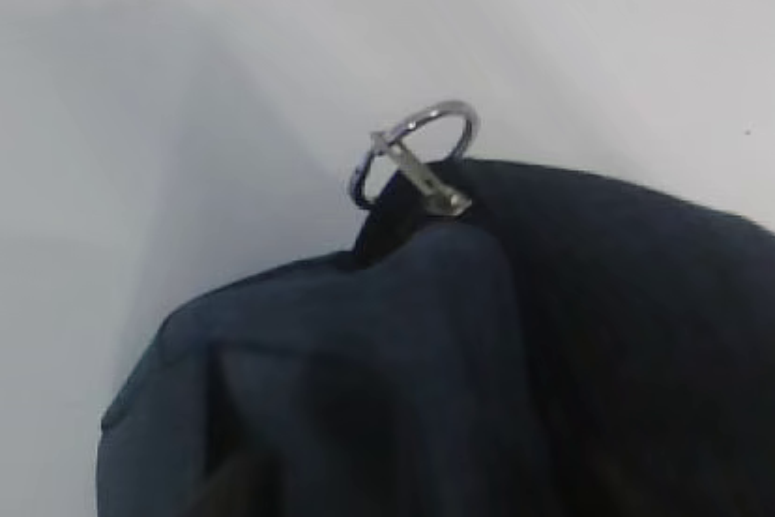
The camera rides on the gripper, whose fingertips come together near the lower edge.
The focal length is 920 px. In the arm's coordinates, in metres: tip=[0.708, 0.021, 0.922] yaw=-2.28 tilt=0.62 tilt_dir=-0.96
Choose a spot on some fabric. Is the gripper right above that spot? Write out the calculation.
Fabric: pixel (568, 467)
Where the gripper would land: (332, 496)
Error right in the picture ≈ 0.013 m
Error up in the picture ≈ 0.006 m
Picture right, in the arm's axes = (cos(yaw), sin(yaw)) = (cos(-2.28), sin(-2.28)) = (-0.651, -0.759)
Picture up, in the arm's axes = (-sin(yaw), cos(yaw)) = (0.759, -0.651)
Move = error right × picture right + error up × picture up = 0.013 × (-0.651, -0.759) + 0.006 × (0.759, -0.651) = (-0.004, -0.014) m
Goal = tip + move = (0.708, 0.021) + (-0.004, -0.014) = (0.704, 0.007) m
Distance to move = √((-0.004)² + (-0.014)²) = 0.015 m
Lined up (within 0.02 m)? 0.015 < 0.02, so yes
